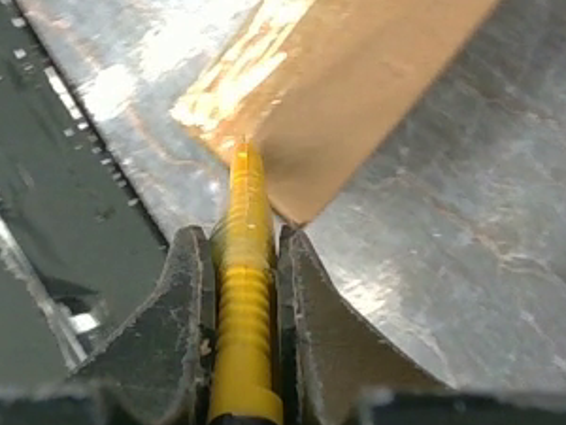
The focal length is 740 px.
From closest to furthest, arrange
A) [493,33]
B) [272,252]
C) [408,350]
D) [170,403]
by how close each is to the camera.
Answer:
[170,403] → [272,252] → [493,33] → [408,350]

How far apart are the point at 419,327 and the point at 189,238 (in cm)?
18.5

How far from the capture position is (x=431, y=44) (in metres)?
0.196

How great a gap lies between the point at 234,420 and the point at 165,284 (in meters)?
0.033

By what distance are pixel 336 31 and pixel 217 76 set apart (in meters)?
0.037

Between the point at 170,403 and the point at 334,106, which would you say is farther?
the point at 334,106

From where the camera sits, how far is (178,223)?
1.055 feet

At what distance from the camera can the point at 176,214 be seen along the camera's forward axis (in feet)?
1.053

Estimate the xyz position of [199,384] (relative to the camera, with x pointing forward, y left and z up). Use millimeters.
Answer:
(82, 9, -19)

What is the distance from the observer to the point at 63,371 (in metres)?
0.341

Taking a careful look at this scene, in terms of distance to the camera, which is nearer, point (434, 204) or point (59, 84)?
point (434, 204)

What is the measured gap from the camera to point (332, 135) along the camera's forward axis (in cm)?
20.5

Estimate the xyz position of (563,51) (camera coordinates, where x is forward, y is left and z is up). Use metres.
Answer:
(0.275, -0.105, 0.060)

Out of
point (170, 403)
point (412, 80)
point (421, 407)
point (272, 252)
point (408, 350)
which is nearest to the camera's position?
point (421, 407)

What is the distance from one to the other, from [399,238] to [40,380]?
0.178m

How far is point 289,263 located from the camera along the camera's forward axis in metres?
0.125

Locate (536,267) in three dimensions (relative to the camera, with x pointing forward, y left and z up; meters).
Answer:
(0.292, -0.098, -0.021)

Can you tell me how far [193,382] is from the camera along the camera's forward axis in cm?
8.0

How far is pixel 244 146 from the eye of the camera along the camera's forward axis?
190 mm

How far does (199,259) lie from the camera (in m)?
0.125

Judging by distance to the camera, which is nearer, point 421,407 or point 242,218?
point 421,407

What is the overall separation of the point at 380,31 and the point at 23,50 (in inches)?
7.54

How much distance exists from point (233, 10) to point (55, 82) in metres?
0.088
